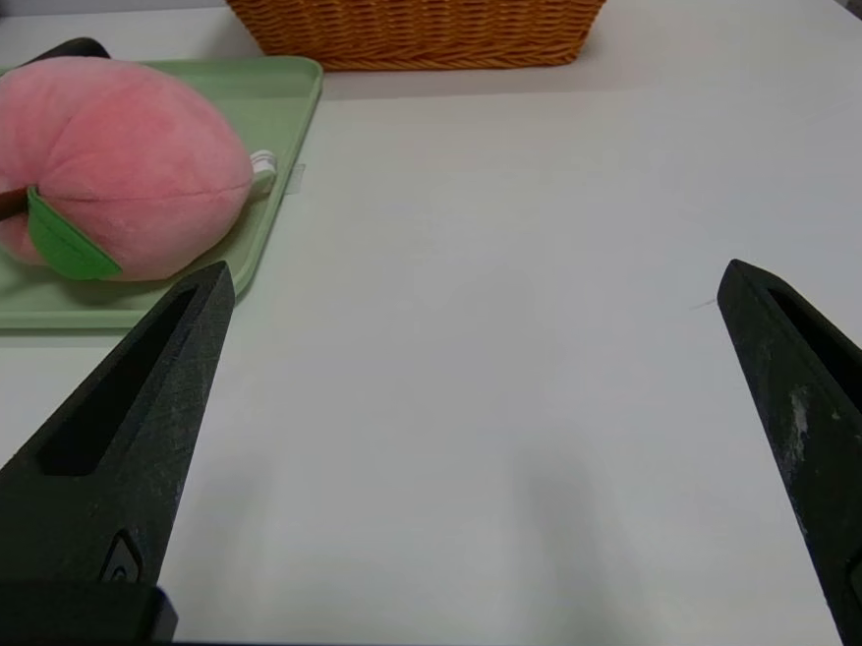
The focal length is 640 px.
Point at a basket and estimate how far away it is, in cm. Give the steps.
Location: (380, 11)
Endpoints: (233, 10), (599, 10)
Size in the image = 599 − 233 = 366 px
Actual size ≈ 23.7 cm
Depth = focal length × actual size ÷ size in the image = 640 × 23.7 ÷ 366 = 41.4 cm
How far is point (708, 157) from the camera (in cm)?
34.2
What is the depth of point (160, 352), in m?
0.096
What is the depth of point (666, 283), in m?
0.272
